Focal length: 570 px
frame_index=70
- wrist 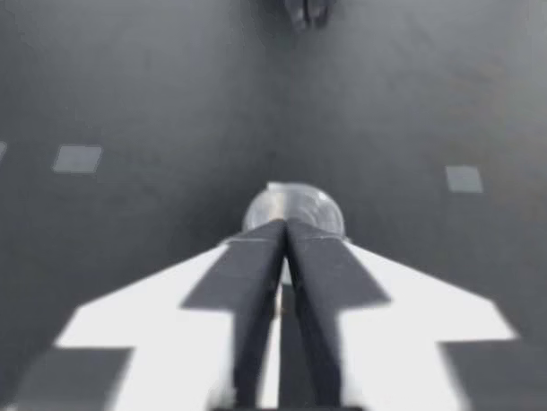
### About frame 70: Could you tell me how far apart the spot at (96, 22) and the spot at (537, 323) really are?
roughly 0.328m

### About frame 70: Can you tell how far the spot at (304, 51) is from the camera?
roughly 0.378m

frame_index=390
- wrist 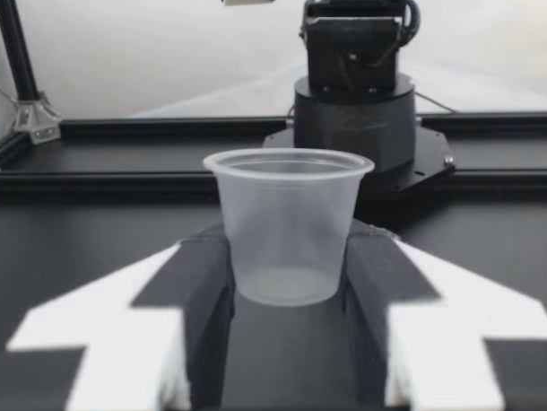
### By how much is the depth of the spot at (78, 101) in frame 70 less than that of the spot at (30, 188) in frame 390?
0.275m

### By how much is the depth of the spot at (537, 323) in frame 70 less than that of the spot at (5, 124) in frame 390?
0.500m

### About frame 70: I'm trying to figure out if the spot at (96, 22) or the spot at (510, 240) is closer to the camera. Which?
the spot at (510, 240)

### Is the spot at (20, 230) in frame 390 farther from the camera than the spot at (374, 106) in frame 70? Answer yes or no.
yes

